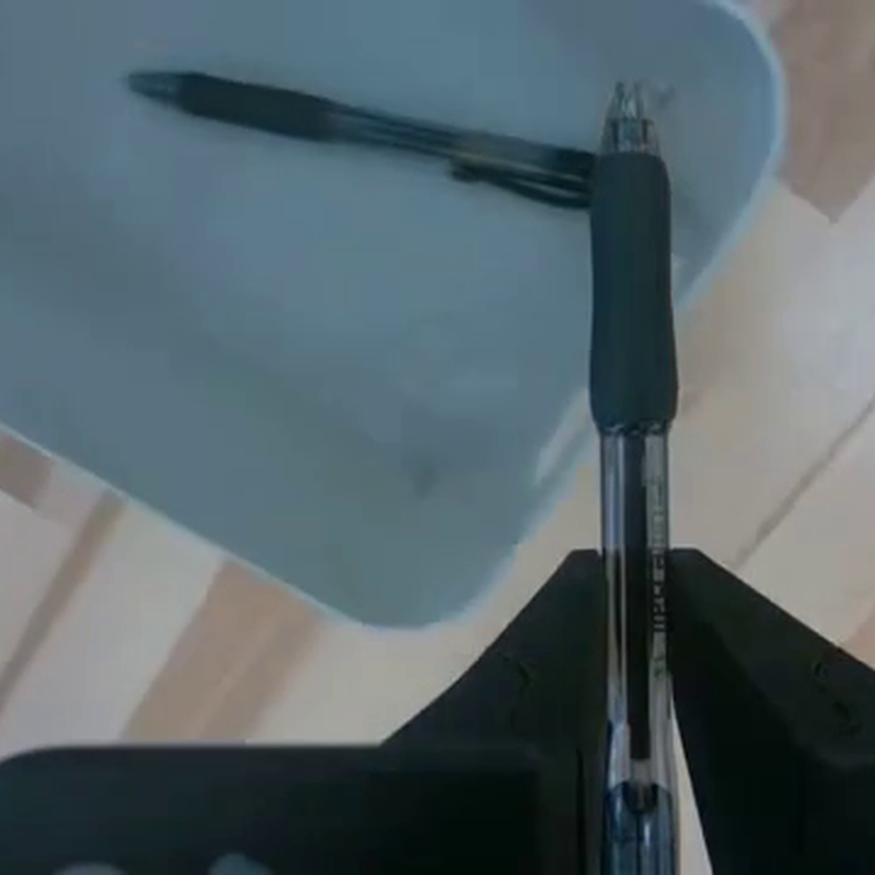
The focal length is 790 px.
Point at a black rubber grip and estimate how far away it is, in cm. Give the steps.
Location: (635, 385)
Edges: (634, 154), (634, 426)
Apparent size = 426 - 154 = 272 px
Real size: about 3.5 cm
Distance = focal length * real size / apparent size = 790 * 3.5 / 272 = 10.2 cm
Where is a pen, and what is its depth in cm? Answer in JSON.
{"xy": [543, 171], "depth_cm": 20.8}
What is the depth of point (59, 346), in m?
0.183
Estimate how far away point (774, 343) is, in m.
0.226
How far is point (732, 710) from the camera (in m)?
0.076
